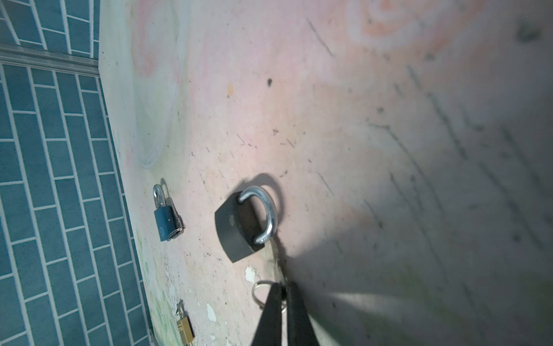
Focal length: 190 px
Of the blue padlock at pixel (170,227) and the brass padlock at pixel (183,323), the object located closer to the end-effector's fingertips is the blue padlock.
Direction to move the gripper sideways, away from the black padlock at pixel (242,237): right.
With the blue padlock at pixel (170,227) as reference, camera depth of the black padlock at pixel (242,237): closer.
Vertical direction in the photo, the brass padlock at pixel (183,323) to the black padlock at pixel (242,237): up.
